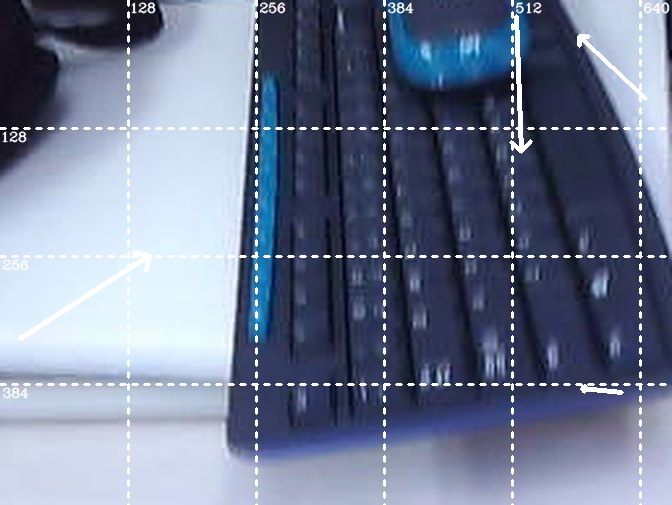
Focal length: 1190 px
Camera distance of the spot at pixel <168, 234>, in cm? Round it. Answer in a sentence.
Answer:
Its depth is about 48 centimeters.
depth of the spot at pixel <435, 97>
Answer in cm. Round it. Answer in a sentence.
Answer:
Its depth is about 48 centimeters.
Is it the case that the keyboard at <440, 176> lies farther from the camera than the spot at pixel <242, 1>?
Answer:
no
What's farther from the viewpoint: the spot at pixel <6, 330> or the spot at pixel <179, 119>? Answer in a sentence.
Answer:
I think the spot at pixel <179, 119>.
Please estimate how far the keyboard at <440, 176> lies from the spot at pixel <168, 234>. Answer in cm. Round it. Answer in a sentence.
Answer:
They're about 11 centimeters apart.
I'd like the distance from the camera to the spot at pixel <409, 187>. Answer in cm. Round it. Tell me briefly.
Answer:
43 centimeters, roughly.
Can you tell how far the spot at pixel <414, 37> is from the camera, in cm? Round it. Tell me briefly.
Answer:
Looks like 47 centimeters.
